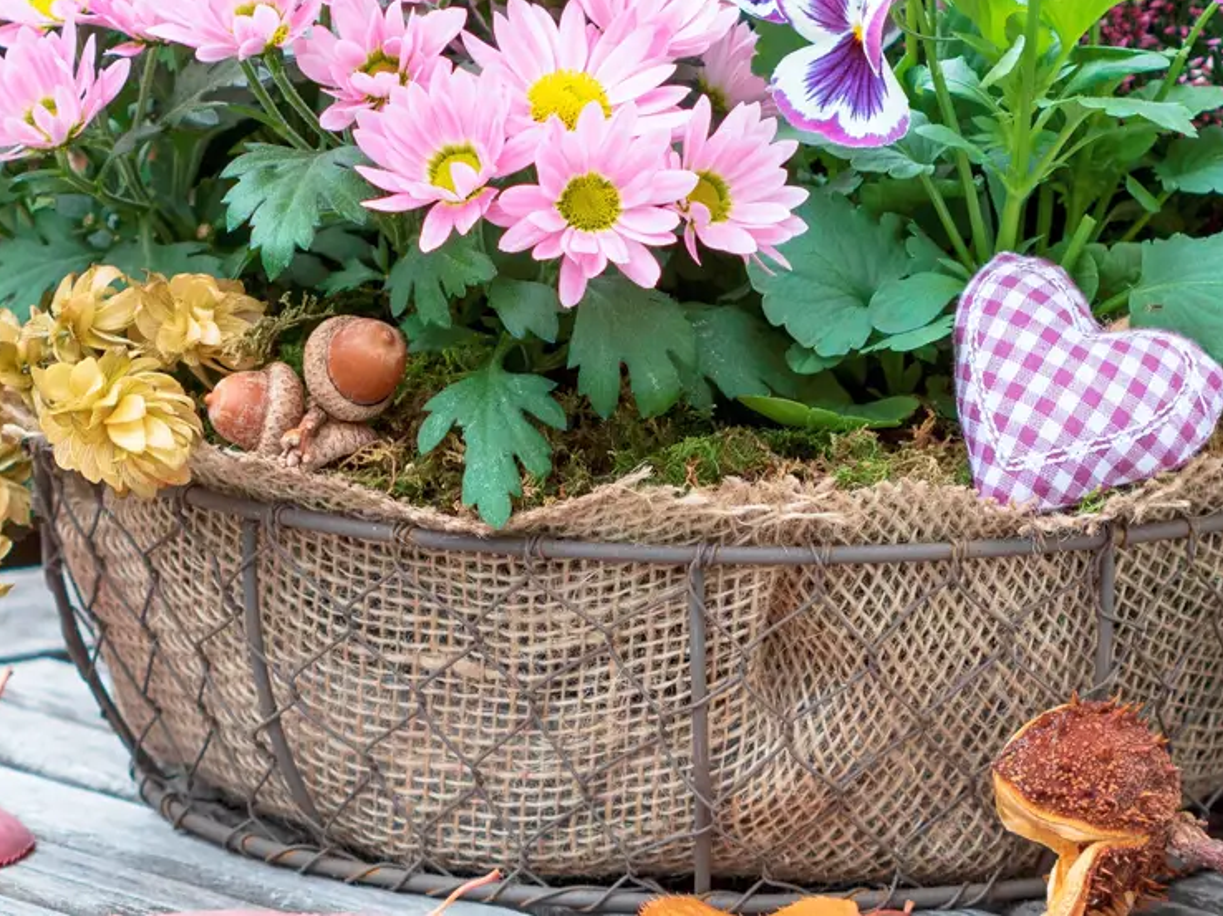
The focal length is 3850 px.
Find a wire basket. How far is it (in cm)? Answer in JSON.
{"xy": [715, 671], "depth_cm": 90.2}
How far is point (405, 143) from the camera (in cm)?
84.9
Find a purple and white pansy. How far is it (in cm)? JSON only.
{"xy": [862, 9], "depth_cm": 85.7}
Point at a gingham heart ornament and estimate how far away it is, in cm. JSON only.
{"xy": [1071, 391], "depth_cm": 87.5}
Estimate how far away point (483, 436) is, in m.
0.88
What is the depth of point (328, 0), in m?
0.87
